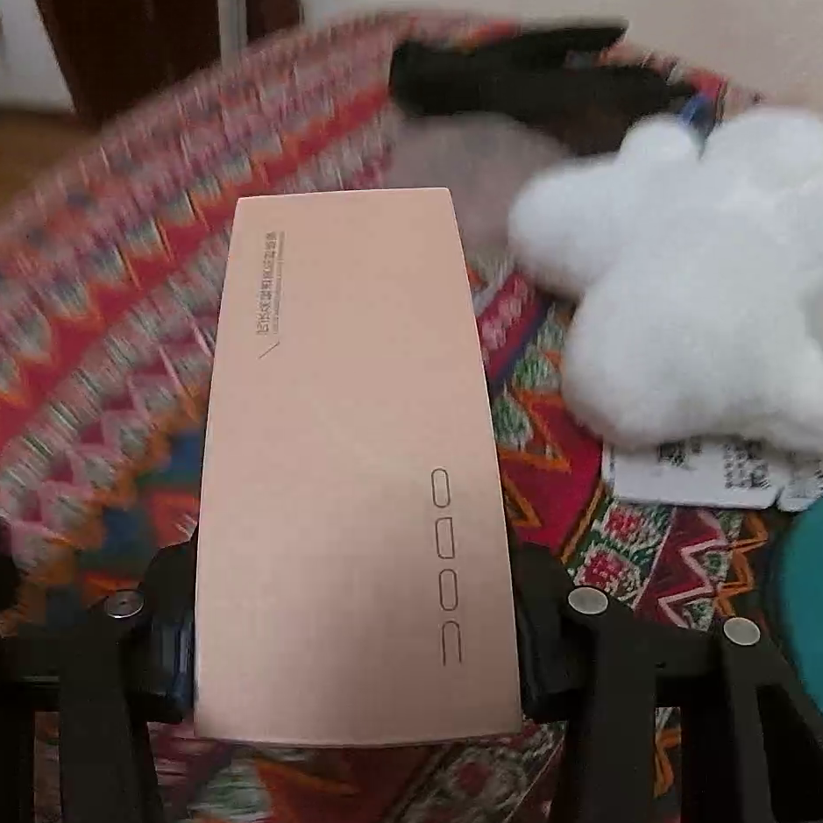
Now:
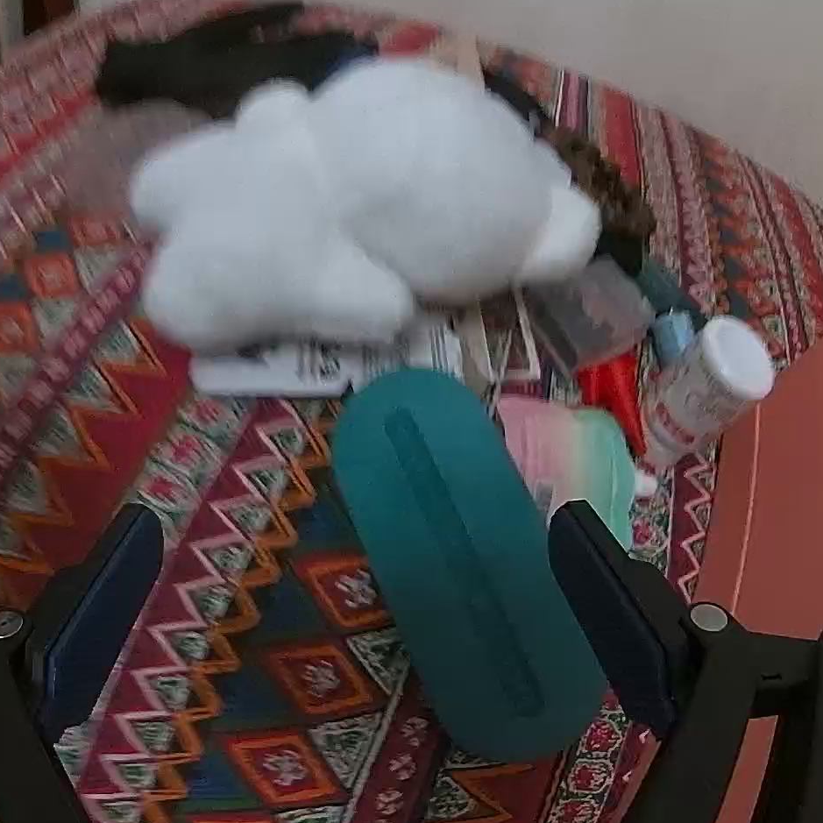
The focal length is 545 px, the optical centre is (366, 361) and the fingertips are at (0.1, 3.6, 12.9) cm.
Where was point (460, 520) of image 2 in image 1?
out of view
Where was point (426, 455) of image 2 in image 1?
out of view
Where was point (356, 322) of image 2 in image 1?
[822, 428]
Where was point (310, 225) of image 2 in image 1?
[781, 305]
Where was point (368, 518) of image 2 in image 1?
[817, 659]
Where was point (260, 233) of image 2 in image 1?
[733, 308]
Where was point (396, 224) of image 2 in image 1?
out of view
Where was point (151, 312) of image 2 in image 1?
[587, 391]
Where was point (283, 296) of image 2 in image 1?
[758, 389]
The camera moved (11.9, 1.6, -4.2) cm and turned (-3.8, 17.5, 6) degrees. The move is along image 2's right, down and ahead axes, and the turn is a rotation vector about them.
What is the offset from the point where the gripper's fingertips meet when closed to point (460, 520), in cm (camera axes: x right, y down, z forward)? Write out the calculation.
In image 1: out of view, so can't triangulate
Estimated depth ≈ 19.9 cm
Right of the camera ≈ 3.6 cm
Down from the camera ≈ 6.0 cm
Offset = (right, down, depth) - fingertips = (3.6, 6.0, 19.9) - (0.1, 3.6, 12.9) = (3.5, 2.4, 7.0) cm
Between the fingers? no
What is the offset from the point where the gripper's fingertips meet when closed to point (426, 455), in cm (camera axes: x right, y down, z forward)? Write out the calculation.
In image 1: out of view, so can't triangulate
Estimated depth ≈ 21.2 cm
Right of the camera = (x - centre x) * depth / focal length = (426 - 366) * 21.2 / 545 = 2.3 cm
Down from the camera = (y - centre y) * depth / focal length = (455 - 361) * 21.2 / 545 = 3.7 cm
Offset = (right, down, depth) - fingertips = (2.3, 3.7, 21.2) - (0.1, 3.6, 12.9) = (2.2, 0.1, 8.3) cm
Between the fingers? no
